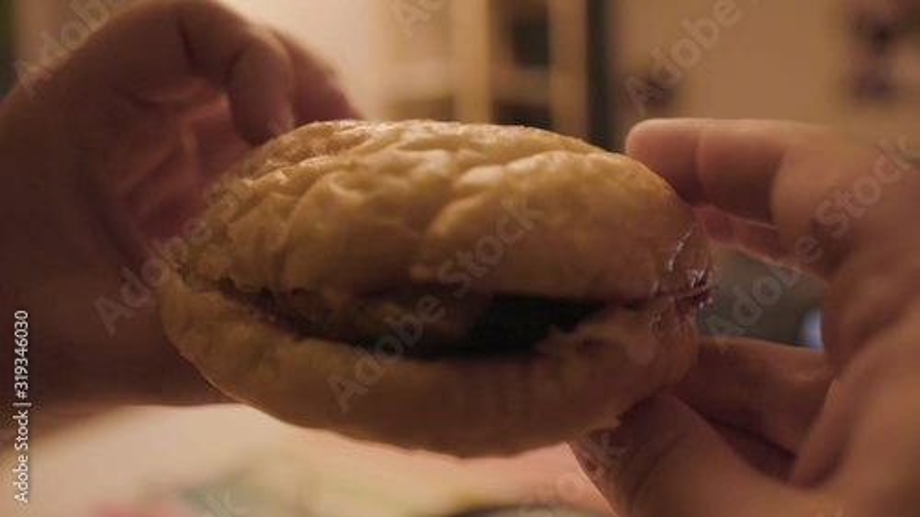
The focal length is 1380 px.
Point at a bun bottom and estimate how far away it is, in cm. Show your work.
Pixel: (437, 387)
Endpoints: (183, 354), (676, 379)
Size in the image = √((676 − 183)² + (379 − 354)²) = 494 px
Actual size ≈ 10.0 cm
Depth = focal length × actual size / size in the image = 1380 × 10.0 / 494 = 27.9 cm
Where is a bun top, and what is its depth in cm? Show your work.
Pixel: (448, 214)
Endpoints: (208, 206), (701, 229)
Size in the image = √((701 − 208)² + (229 − 206)²) = 494 px
Actual size ≈ 9.9 cm
Depth = focal length × actual size / size in the image = 1380 × 9.9 / 494 = 27.7 cm
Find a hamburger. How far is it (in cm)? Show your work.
Pixel: (440, 282)
Endpoints: (170, 282), (705, 287)
Size in the image = √((705 − 170)² + (287 − 282)²) = 535 px
Actual size ≈ 10.9 cm
Depth = focal length × actual size / size in the image = 1380 × 10.9 / 535 = 28.1 cm
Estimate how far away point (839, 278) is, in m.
0.293
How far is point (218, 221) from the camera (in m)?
0.307
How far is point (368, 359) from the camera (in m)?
0.278
